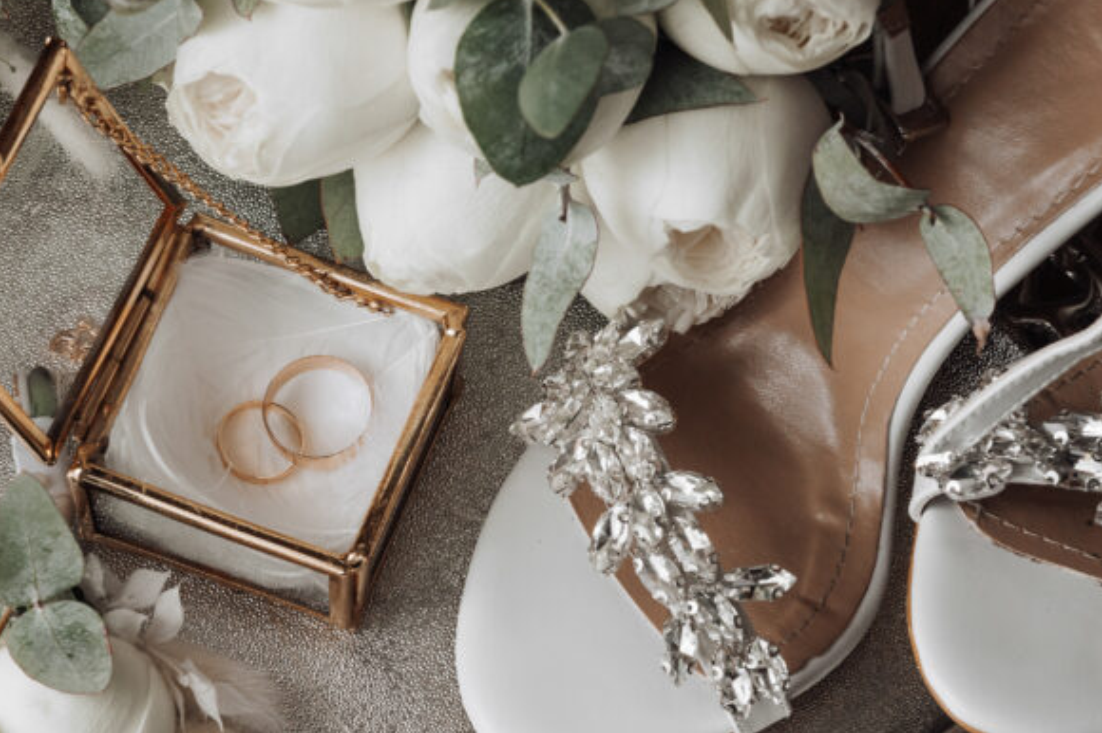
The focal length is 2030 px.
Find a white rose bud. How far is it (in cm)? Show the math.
Location: (705, 194)
Edge pixels: (588, 299), (825, 107)
Size in the image = √((825 - 588)² + (299 - 107)²) = 305 px
Real size ≈ 5.1 cm
Depth = focal length × real size / size in the image = 2030 × 5.1 / 305 = 33.9 cm
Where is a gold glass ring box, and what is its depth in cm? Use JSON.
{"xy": [183, 357], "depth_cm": 40.9}
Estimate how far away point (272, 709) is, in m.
0.406
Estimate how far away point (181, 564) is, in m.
0.412
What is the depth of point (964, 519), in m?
0.405
